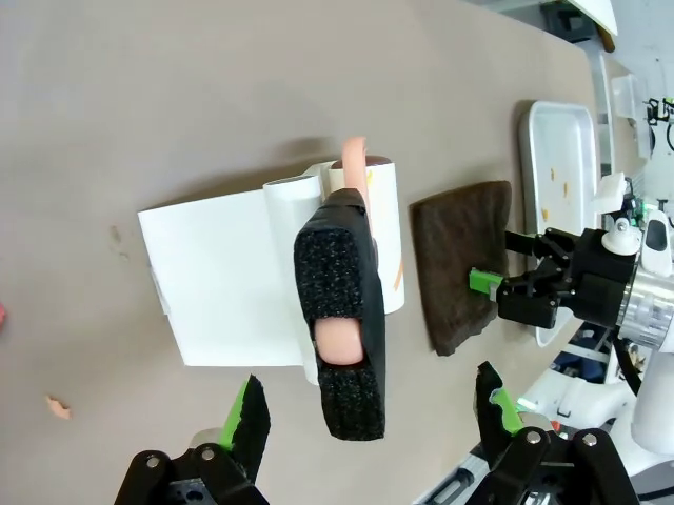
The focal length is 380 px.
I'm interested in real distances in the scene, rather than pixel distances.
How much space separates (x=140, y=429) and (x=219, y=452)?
17.7 cm

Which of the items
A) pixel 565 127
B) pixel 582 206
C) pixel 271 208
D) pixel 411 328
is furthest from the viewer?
pixel 582 206

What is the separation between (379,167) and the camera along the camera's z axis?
0.229m

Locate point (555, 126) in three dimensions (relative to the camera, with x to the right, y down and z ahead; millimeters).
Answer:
(347, -209, 514)

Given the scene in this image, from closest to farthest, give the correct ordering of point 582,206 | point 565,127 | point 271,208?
point 271,208, point 565,127, point 582,206

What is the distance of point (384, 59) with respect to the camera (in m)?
0.294

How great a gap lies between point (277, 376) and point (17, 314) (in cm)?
18.9

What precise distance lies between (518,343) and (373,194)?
42.1 cm

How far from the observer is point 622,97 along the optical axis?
1.336 meters

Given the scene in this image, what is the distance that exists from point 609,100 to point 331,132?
69.45 inches

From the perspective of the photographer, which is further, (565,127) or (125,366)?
(565,127)

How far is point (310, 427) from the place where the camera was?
0.303m

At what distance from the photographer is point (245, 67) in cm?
22.6

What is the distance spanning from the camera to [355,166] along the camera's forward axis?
20.0 cm

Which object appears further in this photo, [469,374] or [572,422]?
[572,422]

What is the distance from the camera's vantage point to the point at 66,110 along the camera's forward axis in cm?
16.6

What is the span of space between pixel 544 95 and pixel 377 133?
0.370 metres

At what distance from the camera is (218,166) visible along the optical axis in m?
0.228

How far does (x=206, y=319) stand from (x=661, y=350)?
388 mm

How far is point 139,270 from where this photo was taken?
20.8 centimetres

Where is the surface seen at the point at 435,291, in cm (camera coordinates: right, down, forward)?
(9.6, 3.3, 36.1)

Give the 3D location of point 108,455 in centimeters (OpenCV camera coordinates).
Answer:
(-15.5, 13.4, 20.3)
